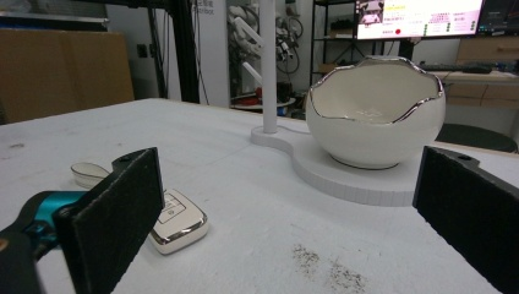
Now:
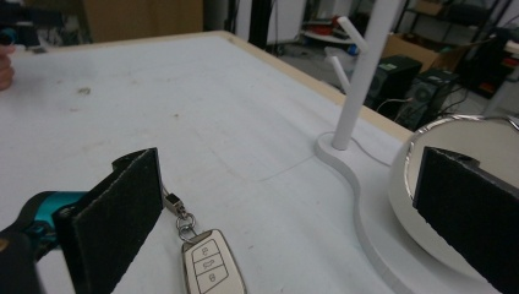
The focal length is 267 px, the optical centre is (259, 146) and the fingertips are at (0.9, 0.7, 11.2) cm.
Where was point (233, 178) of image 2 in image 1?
[181, 167]
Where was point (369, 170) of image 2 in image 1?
[297, 138]
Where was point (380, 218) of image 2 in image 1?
[313, 158]
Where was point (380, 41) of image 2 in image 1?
[271, 34]
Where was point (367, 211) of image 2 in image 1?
[302, 156]
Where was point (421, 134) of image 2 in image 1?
[319, 84]
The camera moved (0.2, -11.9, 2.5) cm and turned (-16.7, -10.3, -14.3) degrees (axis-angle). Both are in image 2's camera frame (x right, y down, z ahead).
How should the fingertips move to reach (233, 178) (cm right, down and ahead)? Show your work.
Same point in image 1: (181, 167)
Lens distortion: small
Without the rotation = (181, 167) rotated by (16.7, 10.3, 14.3) degrees = (236, 75)
Disparity in y = 75 - 178 = -103 px
Pixels from centre = 75 - 146 = -71 px
Depth = (focal length * move down - pixels from centre * move ahead) / disparity = (267 * (-11.9) - (-71) * 2.5) / (-103) = (-3177.3 - (-177.5)) / (-103) = -2999.8 / (-103) = 29.1 cm
Right of the camera = (x - centre x) * depth / focal length = (233 - 259) * 29.1 / 267 = -2.8 cm
Down from the camera = (y - centre y) * depth / focal length = (178 - 146) * 29.1 / 267 = 3.5 cm
Offset = (right, down, depth) - fingertips = (-2.8, 3.5, 29.1) - (0.9, 0.7, 11.2) = (-3.7, 2.8, 17.9) cm
Between the fingers? no
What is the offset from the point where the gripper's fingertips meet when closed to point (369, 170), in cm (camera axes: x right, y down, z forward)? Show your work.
Same point in image 1: (297, 138)
Lens distortion: small
Without the rotation = (297, 138) rotated by (16.7, 10.3, 14.3) degrees = (362, 73)
Disparity in y = 73 - 170 = -97 px
Pixels from centre = 73 - 146 = -73 px
Depth = (focal length * move down - pixels from centre * move ahead) / disparity = (267 * (-11.9) - (-73) * 2.5) / (-97) = (-3177.3 - (-182.5)) / (-97) = -2994.8 / (-97) = 30.9 cm
Right of the camera = (x - centre x) * depth / focal length = (369 - 259) * 30.9 / 267 = 12.7 cm
Down from the camera = (y - centre y) * depth / focal length = (170 - 146) * 30.9 / 267 = 2.8 cm
Offset = (right, down, depth) - fingertips = (12.7, 2.8, 30.9) - (0.9, 0.7, 11.2) = (11.8, 2.1, 19.7) cm
Between the fingers? no
